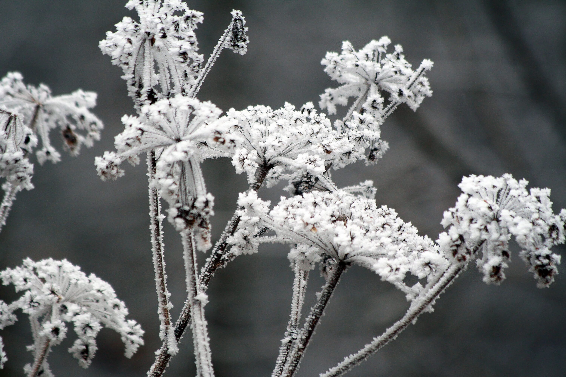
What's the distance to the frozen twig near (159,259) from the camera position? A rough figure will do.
It's roughly 0.17 metres from the lens.
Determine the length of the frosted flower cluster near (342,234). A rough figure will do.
It measures roughly 0.06 metres.
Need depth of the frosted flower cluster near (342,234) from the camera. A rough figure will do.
Estimated at 0.15 metres.
